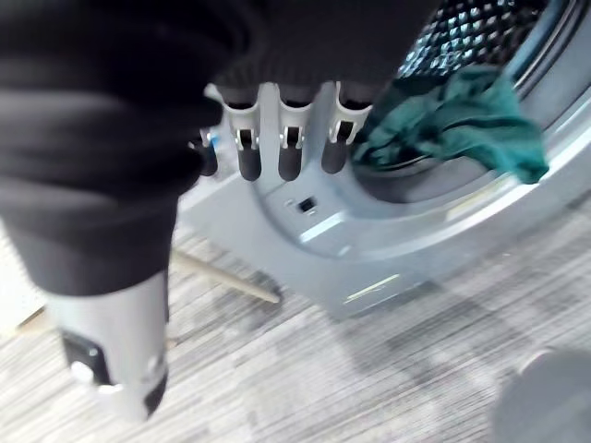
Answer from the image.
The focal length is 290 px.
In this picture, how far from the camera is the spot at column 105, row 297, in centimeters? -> 6 cm.
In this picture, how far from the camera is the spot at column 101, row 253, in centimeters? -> 6 cm.
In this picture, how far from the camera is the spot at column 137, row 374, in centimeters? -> 8 cm.
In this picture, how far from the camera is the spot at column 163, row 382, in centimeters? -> 9 cm.
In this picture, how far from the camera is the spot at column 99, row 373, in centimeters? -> 7 cm.
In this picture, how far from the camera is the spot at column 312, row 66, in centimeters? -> 7 cm.
